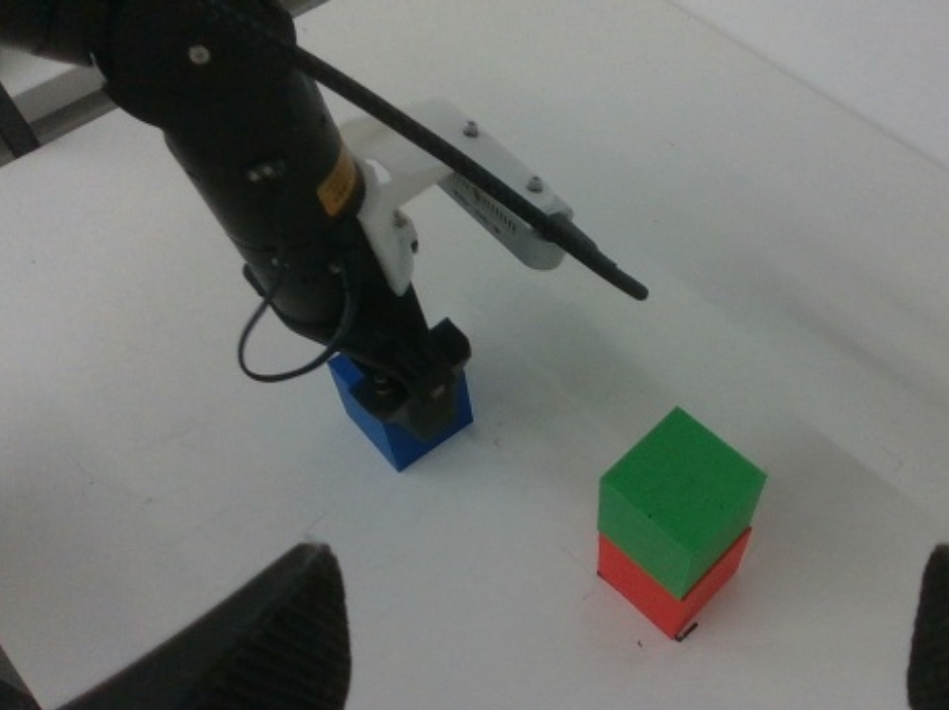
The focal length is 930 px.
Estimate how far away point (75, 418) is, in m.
0.516
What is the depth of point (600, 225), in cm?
59.6
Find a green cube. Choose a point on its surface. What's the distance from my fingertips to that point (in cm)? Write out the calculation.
Where the fingertips would meet: pixel (632, 616), depth ≈ 11.9 cm
Green cube: pixel (682, 490), depth ≈ 37.7 cm
Forward = object depth - fingertip depth = 37.7 - 11.9 = 25.8 cm
Right of the fingertips ≈ 3.4 cm
Down from the fingertips ≈ 1.8 cm
Total distance = √(forward² + right² + down²) = √(25.8² + 3.4² + 1.8²) = 26.1 cm
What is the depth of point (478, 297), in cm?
56.2
